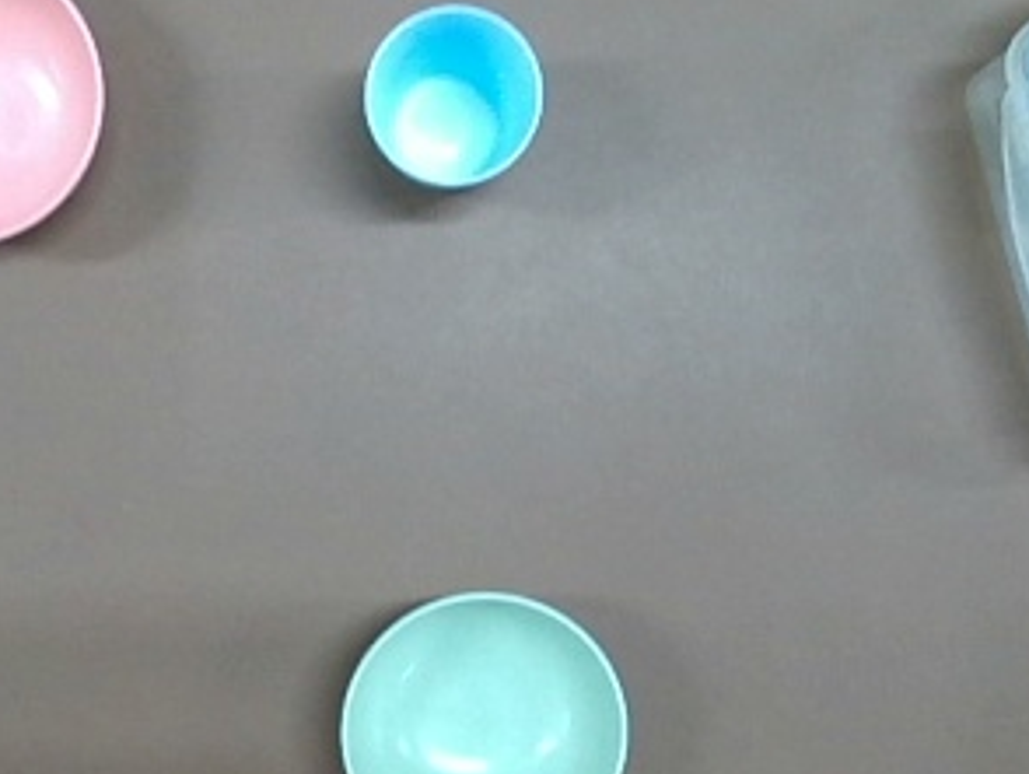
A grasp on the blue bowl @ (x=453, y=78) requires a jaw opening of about 8.1 cm.
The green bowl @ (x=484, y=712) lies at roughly 68.4 cm from the camera.
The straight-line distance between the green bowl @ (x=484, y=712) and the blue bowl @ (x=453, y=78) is 31.1 cm.
